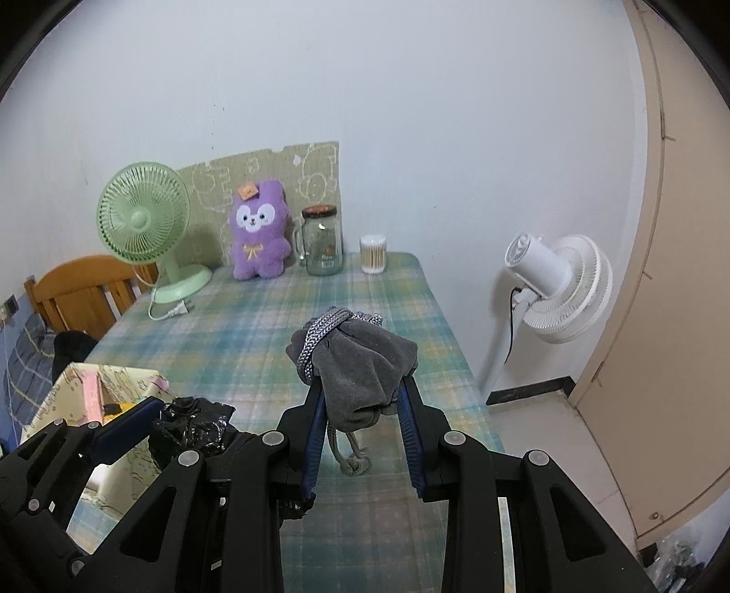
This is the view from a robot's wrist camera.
Looking through the camera, pixel column 194, row 315 is about 48.4 centimeters away.
Seen from the camera, pixel column 256, row 183 lies at a depth of 57.6 centimeters.
Measured from the camera, pixel column 143, row 184 is 37.1 centimeters away.
